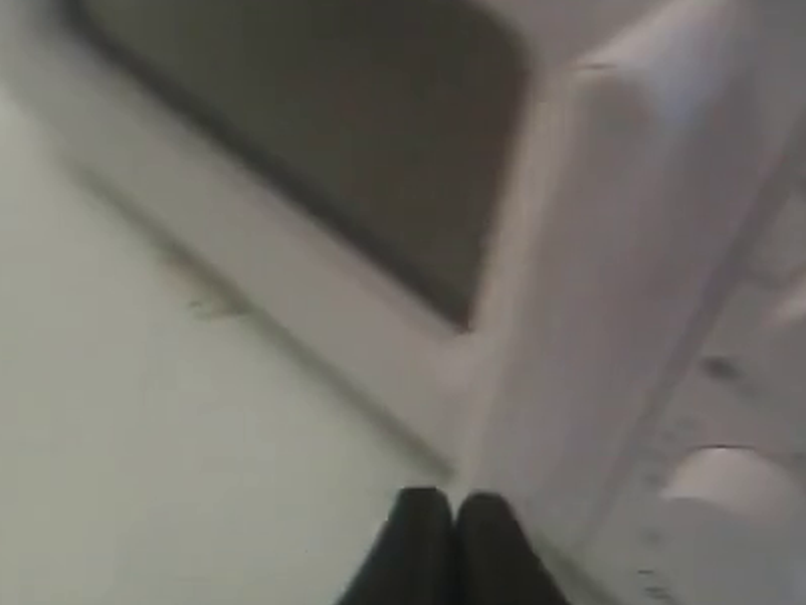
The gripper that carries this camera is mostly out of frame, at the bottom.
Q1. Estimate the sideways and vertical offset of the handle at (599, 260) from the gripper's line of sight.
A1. Right: 2.8 centimetres and up: 1.4 centimetres.

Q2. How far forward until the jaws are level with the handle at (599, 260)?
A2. Approx. 8.7 centimetres.

